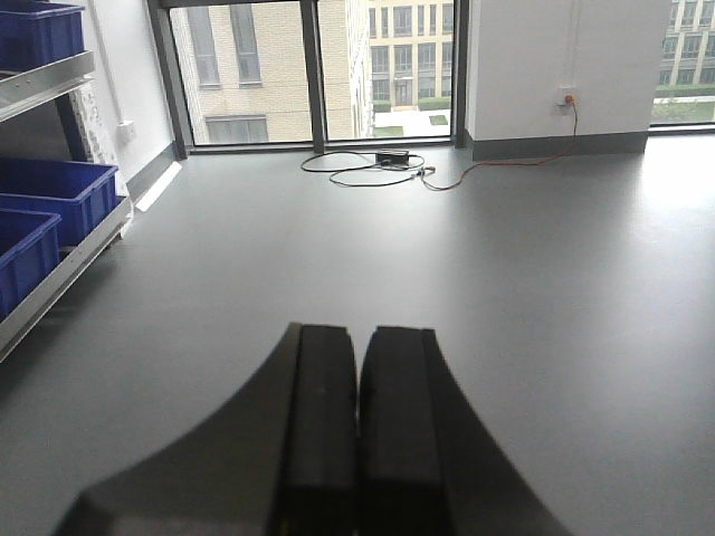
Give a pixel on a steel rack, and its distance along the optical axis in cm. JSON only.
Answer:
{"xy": [49, 83], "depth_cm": 165.3}

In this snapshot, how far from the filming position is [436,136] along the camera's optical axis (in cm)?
320.8

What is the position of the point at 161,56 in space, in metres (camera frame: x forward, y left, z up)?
(3.041, 1.015, 1.028)

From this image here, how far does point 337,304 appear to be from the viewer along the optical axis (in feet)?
5.84

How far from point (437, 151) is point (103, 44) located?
172.2 cm

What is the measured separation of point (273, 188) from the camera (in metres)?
2.73

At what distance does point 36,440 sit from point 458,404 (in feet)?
5.07

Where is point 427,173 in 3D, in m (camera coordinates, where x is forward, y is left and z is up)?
(2.741, -0.399, 0.350)

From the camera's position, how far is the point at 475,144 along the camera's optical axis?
288.8 cm

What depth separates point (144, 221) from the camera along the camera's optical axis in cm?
249.0

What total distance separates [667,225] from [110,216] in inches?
80.33

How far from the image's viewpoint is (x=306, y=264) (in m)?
2.02

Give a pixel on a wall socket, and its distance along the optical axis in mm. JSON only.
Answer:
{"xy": [568, 97], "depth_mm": 2786}

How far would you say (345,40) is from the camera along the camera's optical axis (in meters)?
3.26

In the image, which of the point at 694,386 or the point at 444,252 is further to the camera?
the point at 444,252

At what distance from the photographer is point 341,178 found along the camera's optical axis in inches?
109.76

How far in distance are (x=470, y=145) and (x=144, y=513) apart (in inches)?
119.58

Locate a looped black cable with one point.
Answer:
[363,168]

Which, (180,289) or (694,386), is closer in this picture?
(694,386)

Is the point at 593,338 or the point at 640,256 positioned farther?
the point at 640,256
